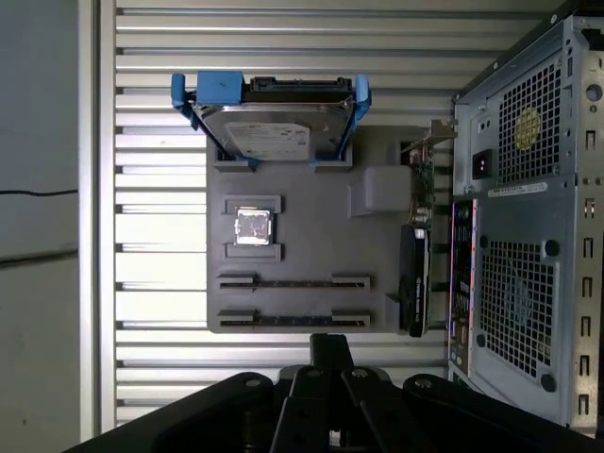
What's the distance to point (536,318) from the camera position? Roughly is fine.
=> about 24 centimeters
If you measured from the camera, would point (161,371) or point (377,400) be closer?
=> point (377,400)
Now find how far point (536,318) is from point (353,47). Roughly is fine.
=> about 30 centimeters
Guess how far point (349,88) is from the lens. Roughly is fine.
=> about 22 centimeters
